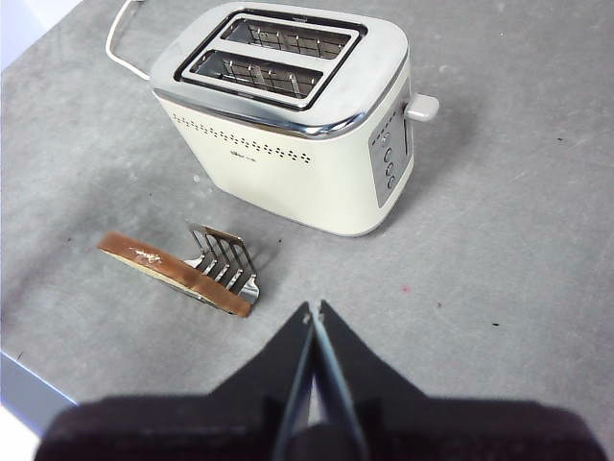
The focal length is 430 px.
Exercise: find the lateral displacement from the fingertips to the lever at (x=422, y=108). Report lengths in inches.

3.9 inches right

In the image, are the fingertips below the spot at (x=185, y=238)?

yes

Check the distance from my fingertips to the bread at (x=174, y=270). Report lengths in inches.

10.5 inches

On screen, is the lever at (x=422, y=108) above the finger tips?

yes

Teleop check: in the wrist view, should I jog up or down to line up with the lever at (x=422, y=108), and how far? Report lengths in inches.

1.3 inches up

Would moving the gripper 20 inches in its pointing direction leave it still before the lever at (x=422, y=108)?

no

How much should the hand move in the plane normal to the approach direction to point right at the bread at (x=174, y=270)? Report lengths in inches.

4.7 inches left / 3.6 inches down

